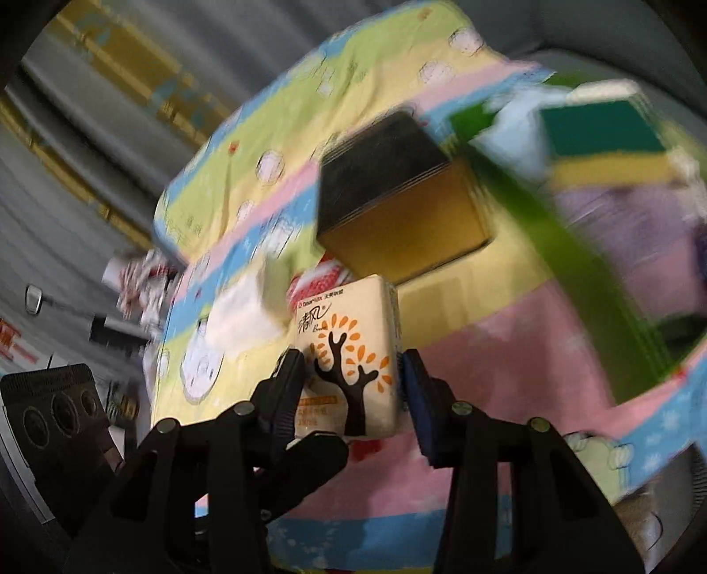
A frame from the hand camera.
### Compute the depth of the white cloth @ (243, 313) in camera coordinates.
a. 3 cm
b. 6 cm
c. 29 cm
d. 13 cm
c

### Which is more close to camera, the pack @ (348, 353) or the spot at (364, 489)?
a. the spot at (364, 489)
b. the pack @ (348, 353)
b

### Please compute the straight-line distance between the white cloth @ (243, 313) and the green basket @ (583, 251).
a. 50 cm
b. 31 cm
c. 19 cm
b

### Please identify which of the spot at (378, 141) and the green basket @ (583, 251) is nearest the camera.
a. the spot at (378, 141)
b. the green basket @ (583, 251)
b

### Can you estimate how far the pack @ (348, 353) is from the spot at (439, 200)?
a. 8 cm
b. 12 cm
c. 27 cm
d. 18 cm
b

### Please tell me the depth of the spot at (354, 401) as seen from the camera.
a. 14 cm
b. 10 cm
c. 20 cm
b

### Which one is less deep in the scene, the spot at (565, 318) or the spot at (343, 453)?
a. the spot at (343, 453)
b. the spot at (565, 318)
a

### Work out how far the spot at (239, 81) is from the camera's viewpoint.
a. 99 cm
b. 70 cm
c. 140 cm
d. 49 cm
b

